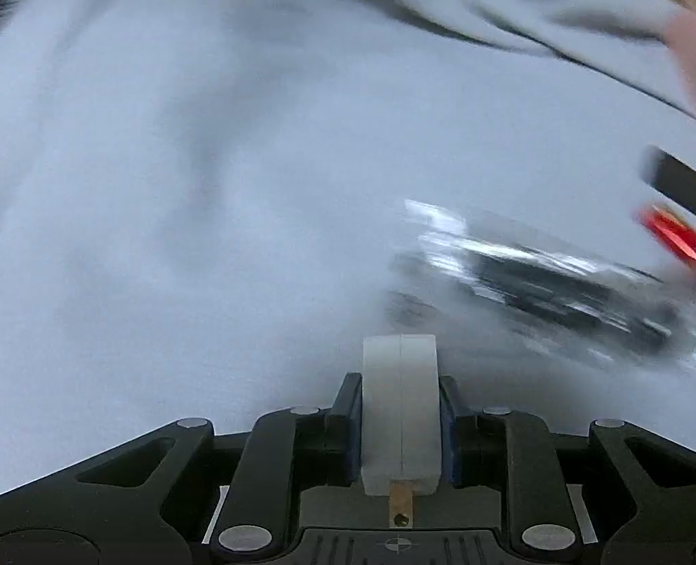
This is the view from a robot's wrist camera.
Where along the depth axis is point (x=265, y=134), counting from the camera? (Unit: mm) Leave out the unit. -> 245
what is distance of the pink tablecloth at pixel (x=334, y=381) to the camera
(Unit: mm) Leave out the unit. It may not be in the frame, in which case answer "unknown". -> unknown
Point to the grey cloth, then give the depth in mm. It may not be in the frame, in which case answer "unknown". -> (x=188, y=168), 220 millimeters
Which is the more faraway one, point (x=244, y=267) or point (x=480, y=119)? -> point (x=480, y=119)
